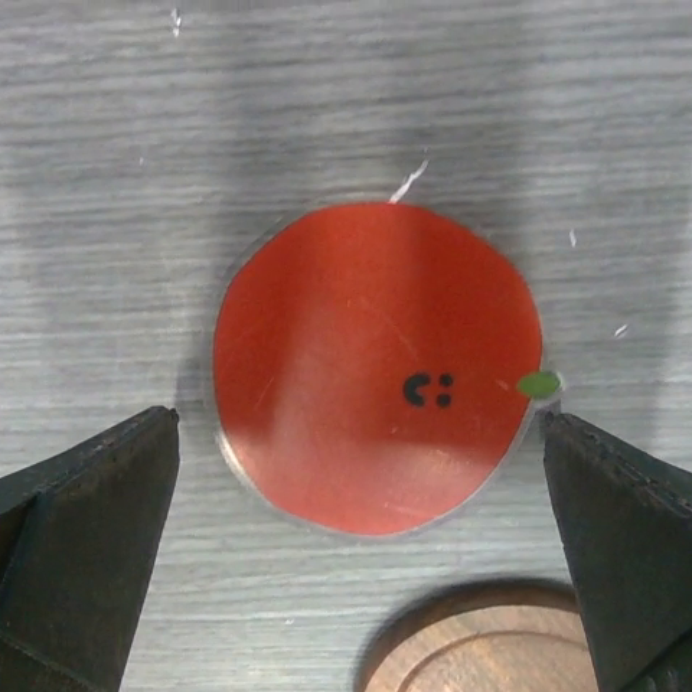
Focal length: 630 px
* **measured depth of the red-orange coaster at (376, 332):** 14.3 centimeters
* **end effector tip to the wooden coaster at (495, 640) distance:** 7.5 centimeters
